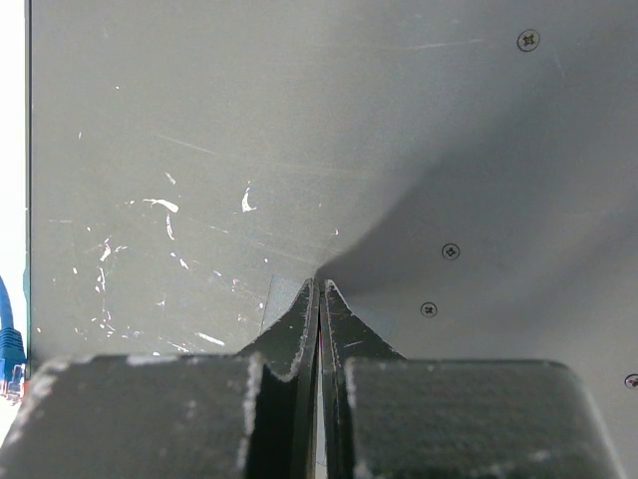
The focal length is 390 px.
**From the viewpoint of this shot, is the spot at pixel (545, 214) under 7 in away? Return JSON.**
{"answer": true}

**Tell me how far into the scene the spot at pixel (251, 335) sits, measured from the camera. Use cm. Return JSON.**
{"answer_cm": 18.2}

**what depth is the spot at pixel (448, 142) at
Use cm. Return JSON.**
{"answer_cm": 13.8}

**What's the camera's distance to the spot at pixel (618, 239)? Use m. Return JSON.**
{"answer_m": 0.132}

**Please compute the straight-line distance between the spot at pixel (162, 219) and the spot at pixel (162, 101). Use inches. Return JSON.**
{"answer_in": 2.0}

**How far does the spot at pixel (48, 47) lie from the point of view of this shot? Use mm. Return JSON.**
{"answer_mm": 167}

